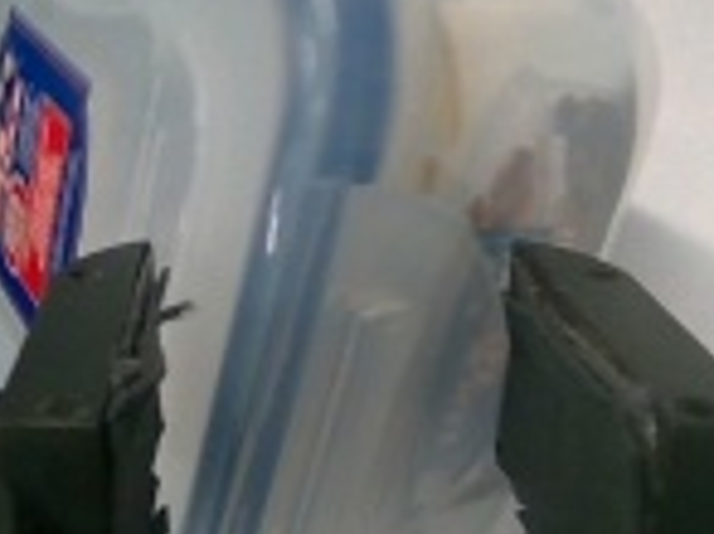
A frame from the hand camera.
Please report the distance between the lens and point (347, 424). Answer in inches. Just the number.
3.7
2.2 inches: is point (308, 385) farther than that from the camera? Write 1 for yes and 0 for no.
1
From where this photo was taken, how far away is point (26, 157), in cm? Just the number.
14.7
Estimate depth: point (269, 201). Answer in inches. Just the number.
3.4
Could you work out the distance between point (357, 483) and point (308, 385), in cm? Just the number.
1.4
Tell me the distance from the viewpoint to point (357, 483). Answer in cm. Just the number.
9.9
